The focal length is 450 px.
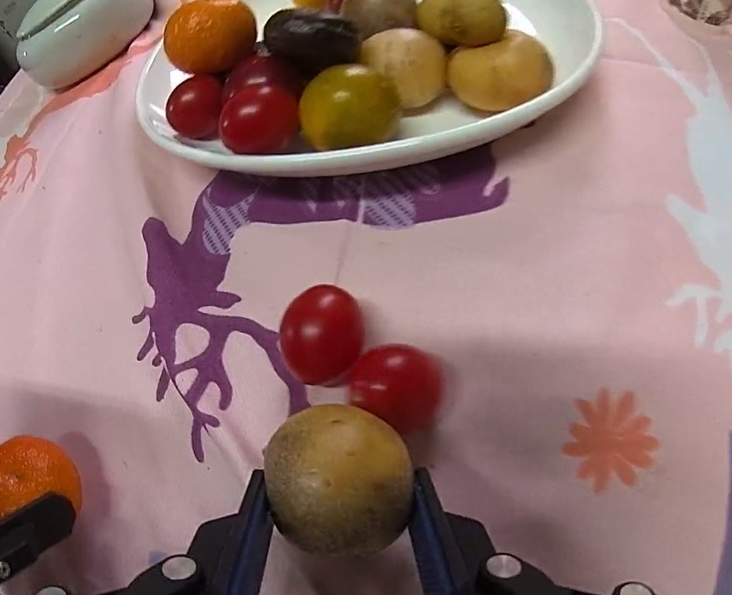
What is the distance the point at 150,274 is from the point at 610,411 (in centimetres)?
18.9

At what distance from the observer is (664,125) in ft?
0.580

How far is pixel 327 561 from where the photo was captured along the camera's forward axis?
0.129 metres

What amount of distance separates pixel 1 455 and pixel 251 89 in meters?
0.173

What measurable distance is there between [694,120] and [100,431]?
0.324m

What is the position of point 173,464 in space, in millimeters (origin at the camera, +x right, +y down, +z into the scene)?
(-75, 63, 154)

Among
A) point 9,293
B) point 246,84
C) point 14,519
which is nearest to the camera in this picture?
point 14,519

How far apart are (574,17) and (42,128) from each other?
0.397 metres

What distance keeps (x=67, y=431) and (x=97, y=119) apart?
0.741 ft

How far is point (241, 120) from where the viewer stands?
0.161 meters

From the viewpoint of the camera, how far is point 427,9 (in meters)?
0.174

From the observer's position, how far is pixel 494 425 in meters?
0.139

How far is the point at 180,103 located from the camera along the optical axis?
0.190 meters

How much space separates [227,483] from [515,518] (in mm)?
101

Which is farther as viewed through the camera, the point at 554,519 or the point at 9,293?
the point at 9,293

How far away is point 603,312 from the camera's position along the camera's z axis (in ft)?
0.484

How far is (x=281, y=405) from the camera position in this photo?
0.155 m

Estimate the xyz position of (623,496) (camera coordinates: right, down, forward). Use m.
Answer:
(0.086, 0.061, 0.119)

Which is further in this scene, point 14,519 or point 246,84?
point 246,84

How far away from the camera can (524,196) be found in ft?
0.567

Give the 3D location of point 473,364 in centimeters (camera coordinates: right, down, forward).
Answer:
(3.7, 2.2, 14.9)

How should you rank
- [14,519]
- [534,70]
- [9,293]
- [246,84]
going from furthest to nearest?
[9,293] → [246,84] → [534,70] → [14,519]

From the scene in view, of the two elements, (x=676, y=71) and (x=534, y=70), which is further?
(x=676, y=71)
